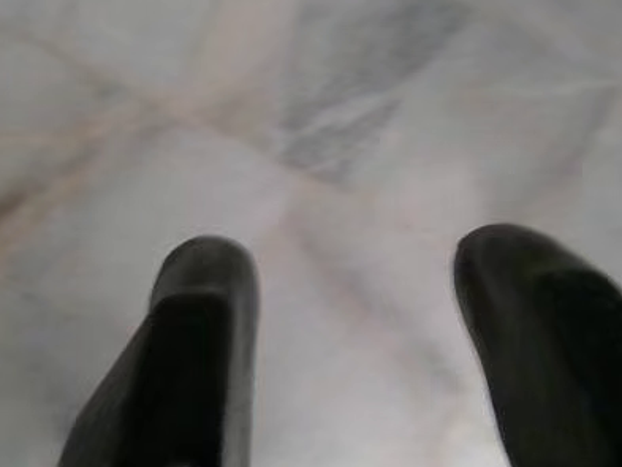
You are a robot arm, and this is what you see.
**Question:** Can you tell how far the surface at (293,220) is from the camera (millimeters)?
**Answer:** 666 millimeters

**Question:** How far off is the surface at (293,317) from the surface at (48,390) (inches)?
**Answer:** 10.2 inches

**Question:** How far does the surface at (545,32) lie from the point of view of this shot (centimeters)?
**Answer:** 79.9 centimeters

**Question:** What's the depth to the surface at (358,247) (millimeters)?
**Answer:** 667 millimeters

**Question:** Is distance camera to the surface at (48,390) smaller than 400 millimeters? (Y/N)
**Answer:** N

